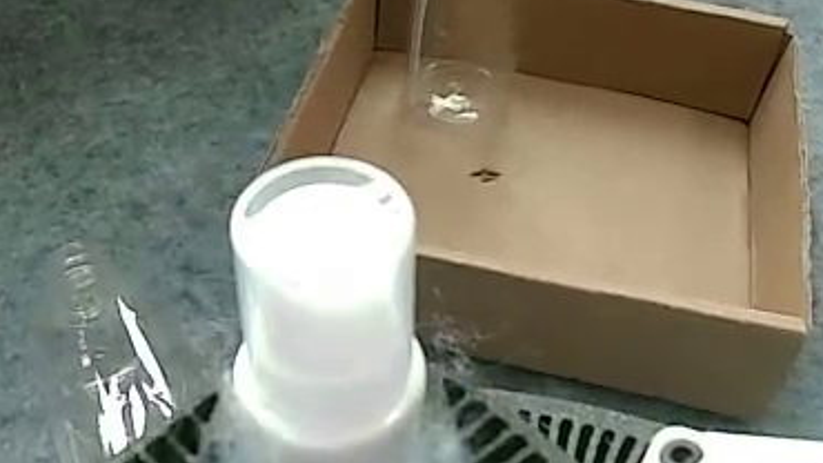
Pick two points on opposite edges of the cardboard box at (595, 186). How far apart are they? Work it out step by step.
Physical span ≈ 15.7 cm
Edges: (284, 128), (809, 226)
Span in pixels = √((809 − 284)² + (226 − 128)²) = 534 px
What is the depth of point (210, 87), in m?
0.388
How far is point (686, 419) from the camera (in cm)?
29.0
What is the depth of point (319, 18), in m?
0.420
